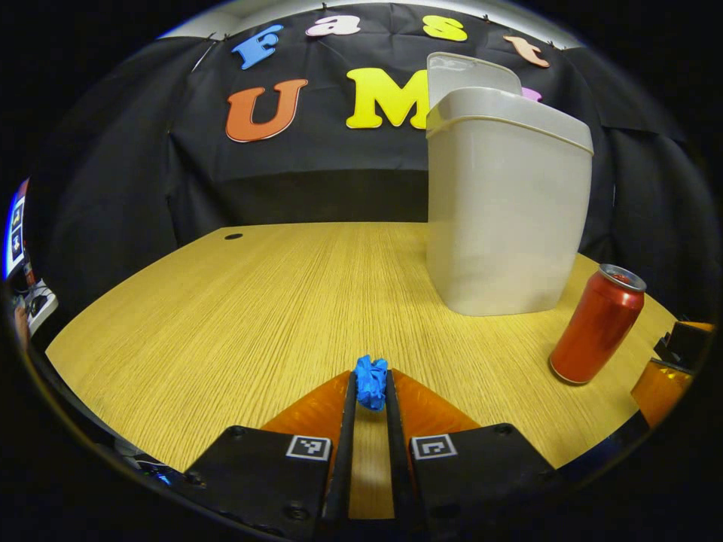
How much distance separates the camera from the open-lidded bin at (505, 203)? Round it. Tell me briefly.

0.20 meters from the camera.

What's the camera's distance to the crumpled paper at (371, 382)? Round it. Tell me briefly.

It's 0.13 meters away.

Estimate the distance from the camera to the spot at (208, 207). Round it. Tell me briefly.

It's about 0.67 meters away.

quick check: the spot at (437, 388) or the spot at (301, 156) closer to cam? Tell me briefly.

The spot at (437, 388) is nearer the lens.

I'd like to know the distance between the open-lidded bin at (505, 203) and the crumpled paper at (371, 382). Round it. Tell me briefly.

Looks like 0.21 meters.

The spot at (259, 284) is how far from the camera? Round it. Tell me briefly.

The spot at (259, 284) sits about 0.33 meters away.

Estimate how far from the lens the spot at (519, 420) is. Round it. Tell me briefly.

That's 0.12 meters.

